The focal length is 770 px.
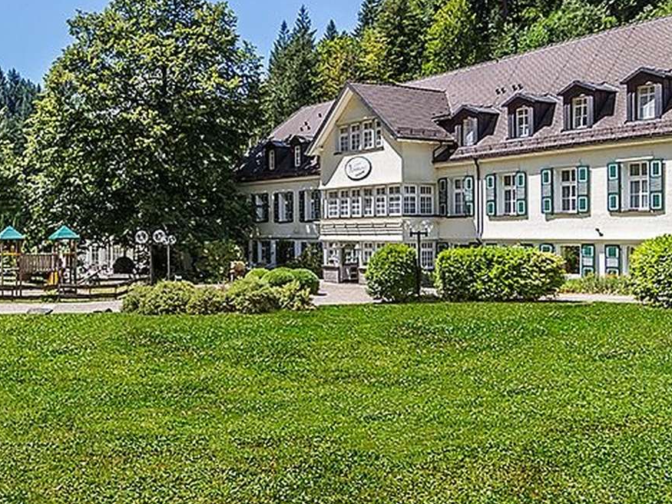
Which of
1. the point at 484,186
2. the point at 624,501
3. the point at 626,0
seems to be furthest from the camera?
the point at 626,0

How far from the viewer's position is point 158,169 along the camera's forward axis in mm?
32999

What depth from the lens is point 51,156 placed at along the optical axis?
106 ft

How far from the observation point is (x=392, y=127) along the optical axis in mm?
30089

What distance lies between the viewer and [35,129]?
33058mm

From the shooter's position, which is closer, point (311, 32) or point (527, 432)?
point (527, 432)

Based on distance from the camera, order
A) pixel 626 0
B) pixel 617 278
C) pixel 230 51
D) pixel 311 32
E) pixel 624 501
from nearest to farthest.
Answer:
1. pixel 624 501
2. pixel 617 278
3. pixel 230 51
4. pixel 626 0
5. pixel 311 32

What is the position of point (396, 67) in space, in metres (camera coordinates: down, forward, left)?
(-13.10, 54.97, -4.23)

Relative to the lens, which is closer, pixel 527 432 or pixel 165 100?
pixel 527 432

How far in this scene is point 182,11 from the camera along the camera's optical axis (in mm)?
36211

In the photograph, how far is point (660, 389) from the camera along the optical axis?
983 centimetres

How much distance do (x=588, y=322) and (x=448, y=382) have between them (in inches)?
190

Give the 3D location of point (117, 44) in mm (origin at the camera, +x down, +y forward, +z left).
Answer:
(-9344, 33684, 9829)

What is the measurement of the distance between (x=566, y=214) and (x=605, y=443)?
19.5 m

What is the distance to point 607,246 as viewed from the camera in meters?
25.5

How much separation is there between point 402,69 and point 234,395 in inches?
1903

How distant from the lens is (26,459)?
24.3 ft

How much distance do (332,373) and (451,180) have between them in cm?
2089

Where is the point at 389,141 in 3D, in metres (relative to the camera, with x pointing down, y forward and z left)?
(-4.33, 30.49, -2.07)

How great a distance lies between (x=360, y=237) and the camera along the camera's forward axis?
31707mm

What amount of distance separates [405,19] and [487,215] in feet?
98.8

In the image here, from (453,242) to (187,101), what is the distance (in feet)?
43.4

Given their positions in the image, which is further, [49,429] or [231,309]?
[231,309]
